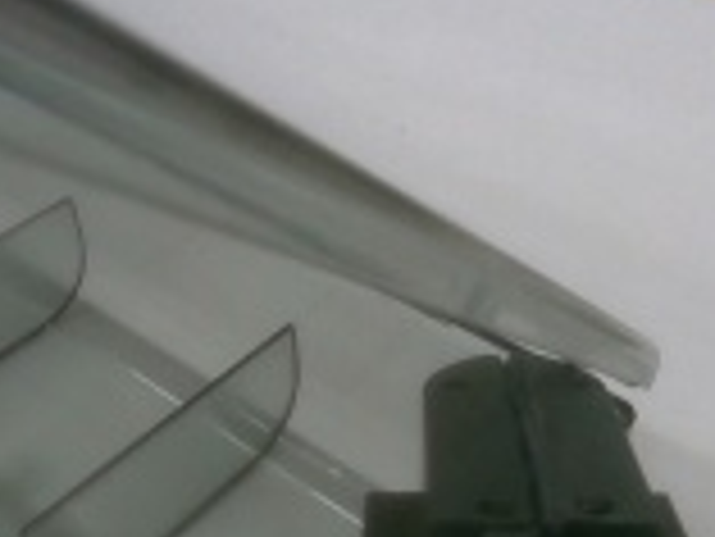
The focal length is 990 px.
depth reading for point (6, 425) ... 0.186 m
point (75, 375) z-depth ... 0.195 m
distance from camera to point (512, 461) ... 0.085 m
estimated depth of point (566, 52) ... 0.298 m
